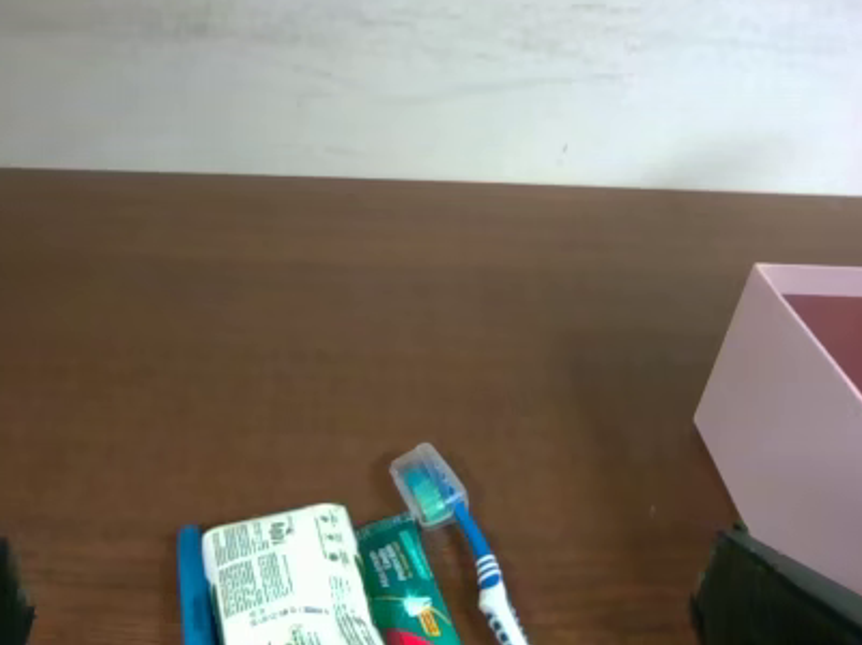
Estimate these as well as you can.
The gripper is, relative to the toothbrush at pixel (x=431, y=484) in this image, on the left.
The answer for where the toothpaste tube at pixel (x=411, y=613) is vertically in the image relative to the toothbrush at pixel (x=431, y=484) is down.
